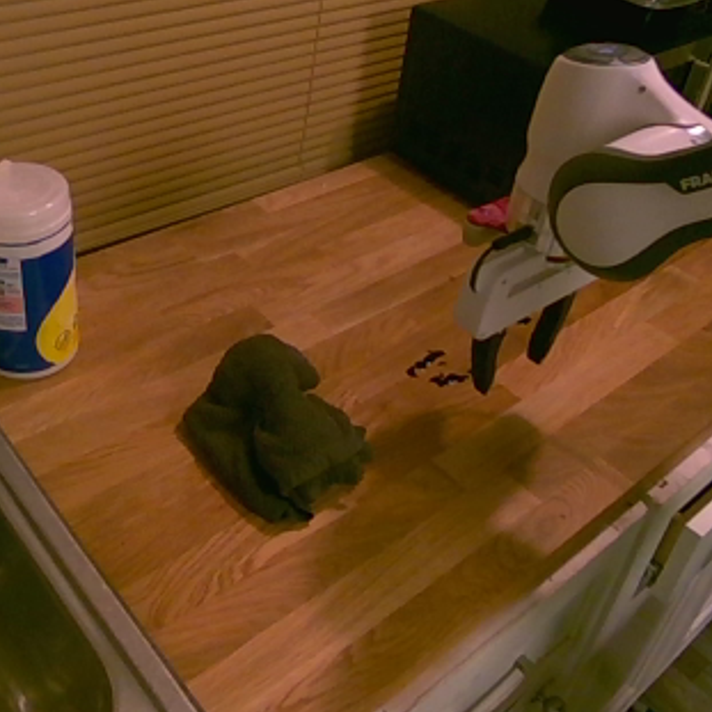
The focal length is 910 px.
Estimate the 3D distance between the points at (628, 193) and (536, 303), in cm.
23.3
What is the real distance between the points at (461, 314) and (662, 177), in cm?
24.8
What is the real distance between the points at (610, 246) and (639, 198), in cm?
4.1
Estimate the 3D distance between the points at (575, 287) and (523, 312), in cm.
7.8
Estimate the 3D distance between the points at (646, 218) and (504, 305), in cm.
20.4
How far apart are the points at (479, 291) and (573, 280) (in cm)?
13.1
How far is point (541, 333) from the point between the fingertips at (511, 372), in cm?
5.1
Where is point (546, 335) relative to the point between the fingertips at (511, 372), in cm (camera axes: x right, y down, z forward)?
3.5, -3.7, 0.1
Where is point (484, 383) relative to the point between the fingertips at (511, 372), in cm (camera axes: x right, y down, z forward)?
-3.7, 0.6, -3.7
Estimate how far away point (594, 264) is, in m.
0.665
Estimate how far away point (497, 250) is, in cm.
78.2
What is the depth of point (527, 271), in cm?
80.5
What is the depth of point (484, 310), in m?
0.796
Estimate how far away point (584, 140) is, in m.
0.737
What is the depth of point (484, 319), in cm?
80.1
